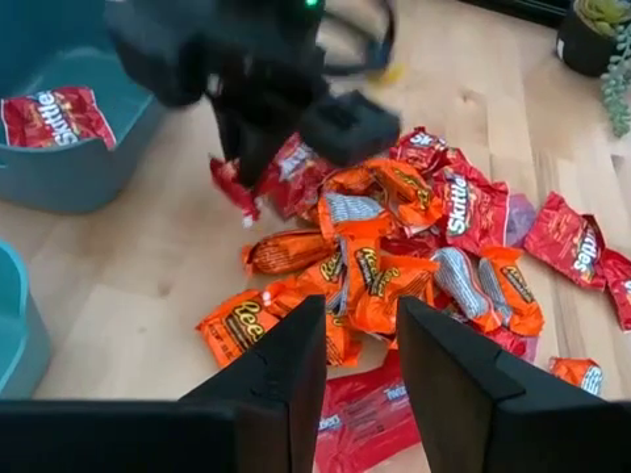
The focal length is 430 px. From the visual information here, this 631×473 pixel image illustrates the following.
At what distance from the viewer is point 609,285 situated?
33.8cm

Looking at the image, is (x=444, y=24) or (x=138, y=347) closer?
(x=138, y=347)

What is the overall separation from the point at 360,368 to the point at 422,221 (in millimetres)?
118

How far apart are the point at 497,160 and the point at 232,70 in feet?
1.00

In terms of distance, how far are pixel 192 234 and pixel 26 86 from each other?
20.3cm

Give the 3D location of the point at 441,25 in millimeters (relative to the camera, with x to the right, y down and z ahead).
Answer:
(163, -274, 548)

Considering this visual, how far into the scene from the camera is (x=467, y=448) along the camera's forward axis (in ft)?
0.21

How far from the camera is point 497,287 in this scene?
31.4 cm

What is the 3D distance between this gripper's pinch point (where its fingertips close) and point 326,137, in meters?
0.12

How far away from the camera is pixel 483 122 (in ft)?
1.47

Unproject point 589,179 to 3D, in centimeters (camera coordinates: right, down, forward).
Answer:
(28.0, -5.8, 42.3)

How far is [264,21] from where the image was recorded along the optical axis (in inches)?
8.14

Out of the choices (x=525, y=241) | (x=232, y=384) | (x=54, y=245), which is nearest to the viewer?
(x=232, y=384)

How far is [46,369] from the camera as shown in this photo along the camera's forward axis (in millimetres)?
250

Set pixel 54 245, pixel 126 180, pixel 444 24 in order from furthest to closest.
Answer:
pixel 444 24, pixel 126 180, pixel 54 245

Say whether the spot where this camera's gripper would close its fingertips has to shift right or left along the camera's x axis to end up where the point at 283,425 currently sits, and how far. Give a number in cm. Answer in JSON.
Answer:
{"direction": "left", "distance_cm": 1.8}

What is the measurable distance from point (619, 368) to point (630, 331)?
38 mm

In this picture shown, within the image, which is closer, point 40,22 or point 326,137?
point 326,137

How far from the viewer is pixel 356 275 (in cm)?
28.4

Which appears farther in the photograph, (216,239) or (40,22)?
(40,22)

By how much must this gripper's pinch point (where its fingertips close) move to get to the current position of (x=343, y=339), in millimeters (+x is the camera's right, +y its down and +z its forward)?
(4, 42, 150)

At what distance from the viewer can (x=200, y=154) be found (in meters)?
0.36

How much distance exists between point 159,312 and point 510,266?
257mm

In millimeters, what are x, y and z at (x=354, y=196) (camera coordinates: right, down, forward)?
(31, -31, 334)

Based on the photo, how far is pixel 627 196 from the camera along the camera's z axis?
0.42m

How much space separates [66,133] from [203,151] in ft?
0.34

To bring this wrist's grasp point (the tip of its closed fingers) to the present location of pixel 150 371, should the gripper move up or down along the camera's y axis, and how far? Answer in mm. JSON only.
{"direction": "down", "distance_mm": 61}
